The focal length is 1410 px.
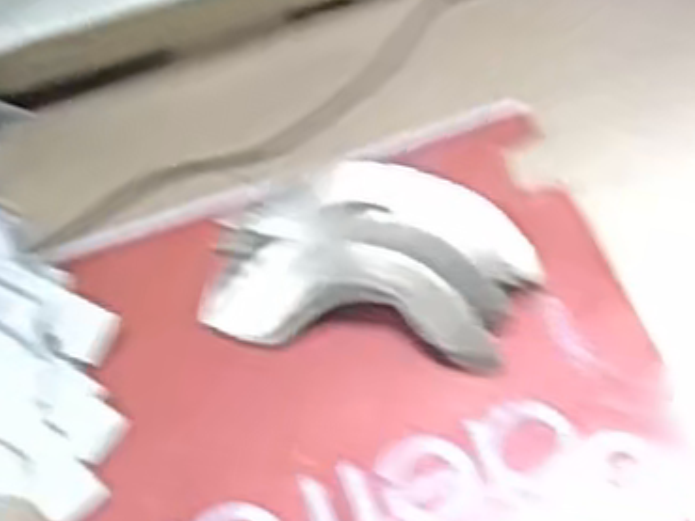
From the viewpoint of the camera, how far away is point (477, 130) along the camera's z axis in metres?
0.936

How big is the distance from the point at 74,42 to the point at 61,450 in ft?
1.051

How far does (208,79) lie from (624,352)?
364mm

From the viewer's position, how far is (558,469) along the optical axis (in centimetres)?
78.0

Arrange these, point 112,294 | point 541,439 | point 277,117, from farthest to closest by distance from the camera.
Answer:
point 277,117
point 112,294
point 541,439

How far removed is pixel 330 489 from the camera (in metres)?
0.782

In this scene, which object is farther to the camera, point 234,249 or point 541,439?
point 234,249

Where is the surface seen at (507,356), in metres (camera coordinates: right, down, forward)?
(0.093, 0.056, 0.818)

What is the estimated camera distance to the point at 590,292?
0.848 metres

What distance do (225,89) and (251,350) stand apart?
0.760ft

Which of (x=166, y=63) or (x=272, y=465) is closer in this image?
(x=272, y=465)

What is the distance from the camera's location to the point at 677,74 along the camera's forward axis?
92.8cm

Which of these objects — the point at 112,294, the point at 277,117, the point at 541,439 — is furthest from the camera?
the point at 277,117

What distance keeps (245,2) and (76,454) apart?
1.215 ft

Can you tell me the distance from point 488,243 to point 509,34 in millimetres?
183

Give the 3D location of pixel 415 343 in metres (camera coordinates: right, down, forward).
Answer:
(0.040, 0.049, 0.829)

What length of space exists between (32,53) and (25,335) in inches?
9.15

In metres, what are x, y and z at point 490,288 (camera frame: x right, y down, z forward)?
(0.084, 0.017, 0.826)

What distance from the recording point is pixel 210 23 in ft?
3.330

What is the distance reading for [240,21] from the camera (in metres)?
1.016

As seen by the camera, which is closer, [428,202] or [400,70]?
[428,202]

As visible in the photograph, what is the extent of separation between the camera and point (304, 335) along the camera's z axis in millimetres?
842

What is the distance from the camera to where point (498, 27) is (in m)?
0.979
